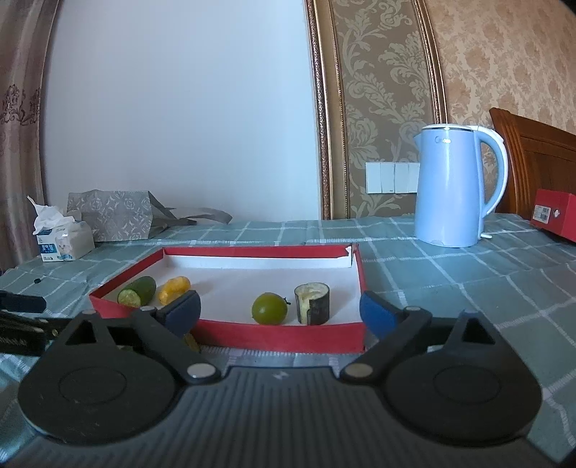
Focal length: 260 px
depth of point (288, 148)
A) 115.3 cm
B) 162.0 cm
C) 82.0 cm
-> C) 82.0 cm
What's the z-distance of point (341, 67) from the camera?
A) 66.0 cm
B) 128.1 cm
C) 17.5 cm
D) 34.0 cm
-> A) 66.0 cm
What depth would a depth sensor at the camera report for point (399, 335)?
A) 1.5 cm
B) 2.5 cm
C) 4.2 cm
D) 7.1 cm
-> D) 7.1 cm
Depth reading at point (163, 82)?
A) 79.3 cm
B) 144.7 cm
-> A) 79.3 cm
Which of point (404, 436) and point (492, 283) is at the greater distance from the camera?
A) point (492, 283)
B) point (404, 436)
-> A) point (492, 283)
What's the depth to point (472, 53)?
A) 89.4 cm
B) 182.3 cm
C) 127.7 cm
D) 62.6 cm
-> D) 62.6 cm
